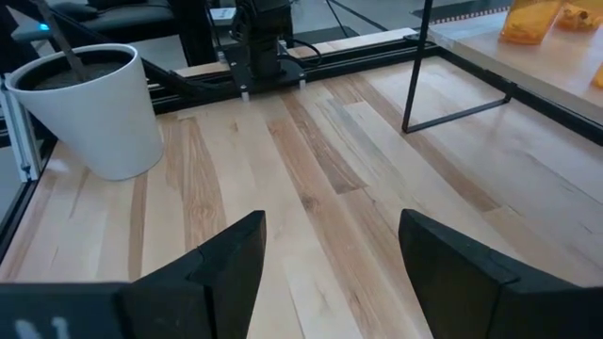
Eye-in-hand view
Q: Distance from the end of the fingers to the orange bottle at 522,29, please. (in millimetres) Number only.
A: 320
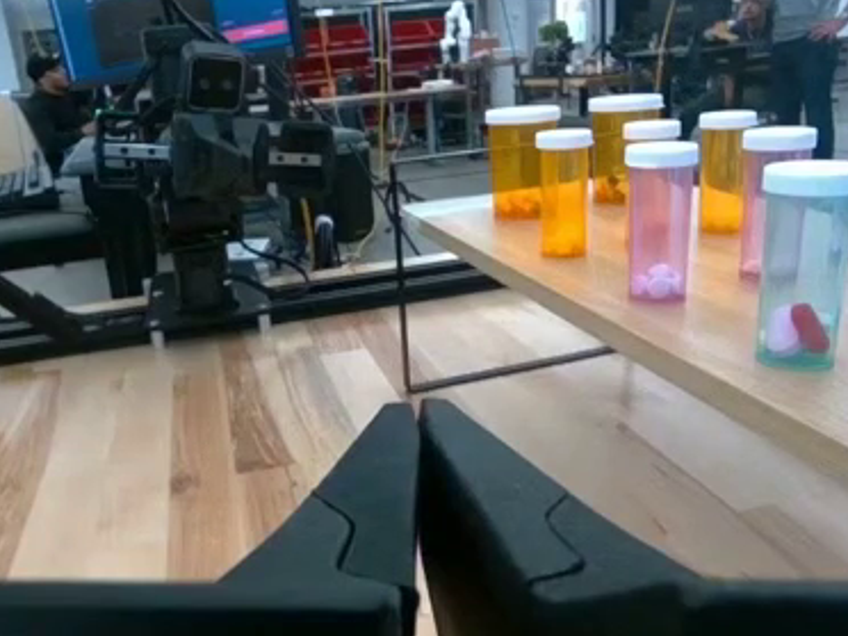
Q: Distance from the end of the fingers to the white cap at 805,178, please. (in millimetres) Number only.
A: 173
